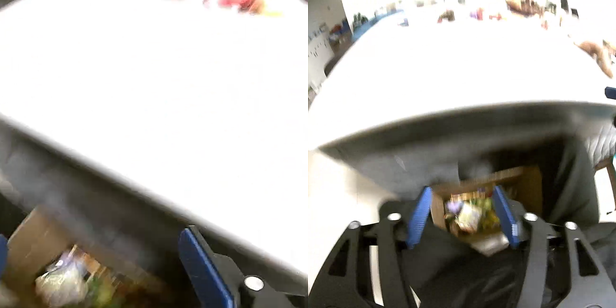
**Question:** How far back from the lens is the spot at pixel column 269, row 252?
[A] 125 millimeters
[B] 77 millimeters
[C] 204 millimeters
**Answer:** A

**Question:** Depth-wise, the table @ column 175, row 85 or the packet @ column 60, row 280: which comes first?
[A] the packet
[B] the table
**Answer:** B

**Question:** What is the direct line distance between the spot at pixel column 217, row 25 and the box @ column 29, row 240?
[A] 87 millimeters
[B] 301 millimeters
[C] 561 millimeters
[D] 162 millimeters
**Answer:** C

**Question:** For the log: distance between the table @ column 175, row 85 and the packet @ column 60, row 280?
[A] 625 millimeters
[B] 316 millimeters
[C] 160 millimeters
**Answer:** A

